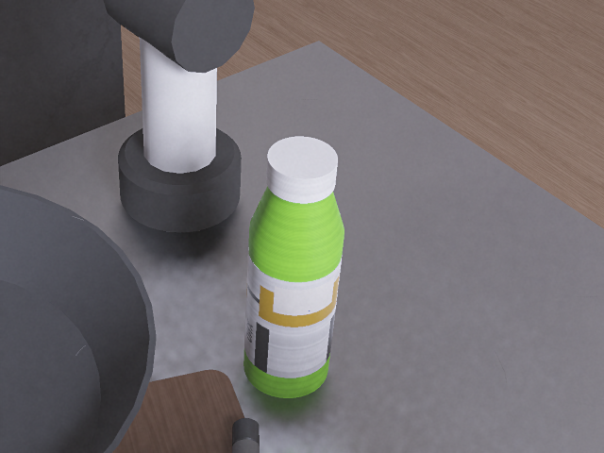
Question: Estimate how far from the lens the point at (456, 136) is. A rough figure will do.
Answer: approx. 706 mm

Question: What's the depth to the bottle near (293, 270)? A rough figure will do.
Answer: approx. 474 mm

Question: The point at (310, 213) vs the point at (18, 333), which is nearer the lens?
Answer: the point at (310, 213)

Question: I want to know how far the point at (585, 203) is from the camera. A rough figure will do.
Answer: approx. 1881 mm

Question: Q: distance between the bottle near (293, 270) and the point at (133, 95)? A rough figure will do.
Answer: approx. 1620 mm

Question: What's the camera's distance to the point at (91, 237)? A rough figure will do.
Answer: approx. 545 mm

